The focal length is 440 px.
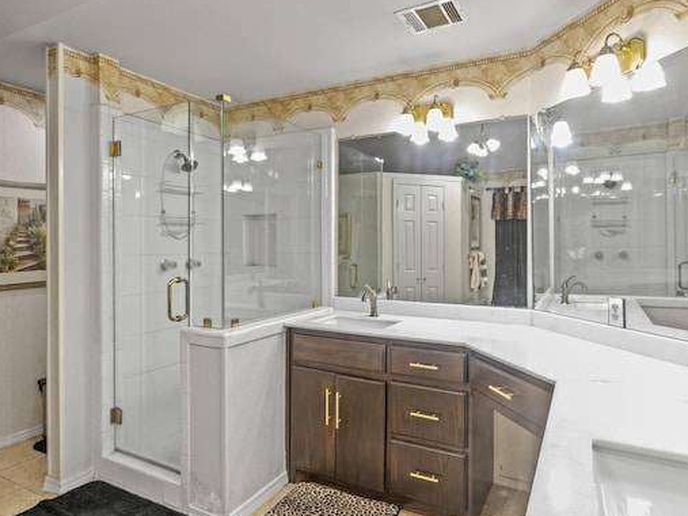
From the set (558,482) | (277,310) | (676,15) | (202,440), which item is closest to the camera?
(558,482)

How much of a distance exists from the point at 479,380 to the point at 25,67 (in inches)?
123

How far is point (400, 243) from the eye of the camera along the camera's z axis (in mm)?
2805

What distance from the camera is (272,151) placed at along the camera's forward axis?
2733mm

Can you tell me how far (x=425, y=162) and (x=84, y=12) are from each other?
1909 millimetres

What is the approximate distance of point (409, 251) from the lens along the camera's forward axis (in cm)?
278

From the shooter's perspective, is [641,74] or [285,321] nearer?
[641,74]

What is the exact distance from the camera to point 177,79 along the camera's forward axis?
116 inches

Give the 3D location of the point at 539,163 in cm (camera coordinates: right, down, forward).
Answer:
(107, -52, 239)

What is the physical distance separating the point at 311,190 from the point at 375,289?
2.60 feet

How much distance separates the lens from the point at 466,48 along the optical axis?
2421 millimetres

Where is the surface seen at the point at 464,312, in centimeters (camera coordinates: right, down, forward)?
(72, 32, 261)

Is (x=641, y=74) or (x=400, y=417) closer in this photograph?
(x=641, y=74)

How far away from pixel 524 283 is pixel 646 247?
737 millimetres

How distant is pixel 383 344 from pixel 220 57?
74.1 inches

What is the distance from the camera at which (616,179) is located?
1921 mm

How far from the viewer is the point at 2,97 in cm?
297

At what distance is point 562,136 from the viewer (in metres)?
2.19

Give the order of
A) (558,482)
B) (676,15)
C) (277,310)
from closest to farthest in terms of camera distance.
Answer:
(558,482) < (676,15) < (277,310)

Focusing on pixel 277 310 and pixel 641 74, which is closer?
pixel 641 74

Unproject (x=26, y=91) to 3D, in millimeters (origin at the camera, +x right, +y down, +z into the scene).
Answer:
(-2149, -1129, 3079)

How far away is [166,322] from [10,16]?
1753 millimetres

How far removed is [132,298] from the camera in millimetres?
2746
